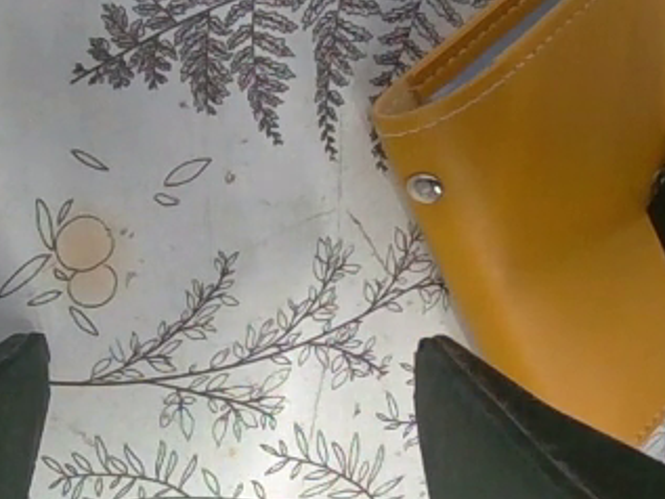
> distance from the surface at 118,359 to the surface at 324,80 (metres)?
0.063 metres.
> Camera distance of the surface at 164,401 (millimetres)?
164 millimetres.
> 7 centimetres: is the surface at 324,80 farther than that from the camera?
Yep.
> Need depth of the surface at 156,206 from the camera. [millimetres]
154 millimetres.
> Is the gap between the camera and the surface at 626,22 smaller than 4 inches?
Nope.
